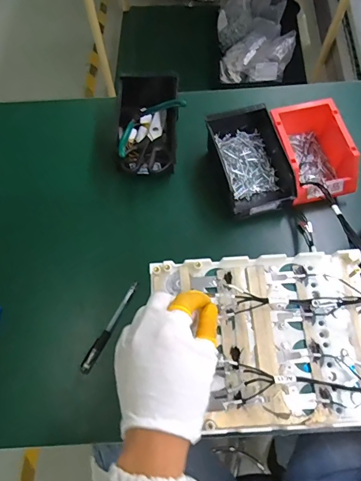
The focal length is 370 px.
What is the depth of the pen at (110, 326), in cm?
53.9
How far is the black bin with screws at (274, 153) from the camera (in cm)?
61.7
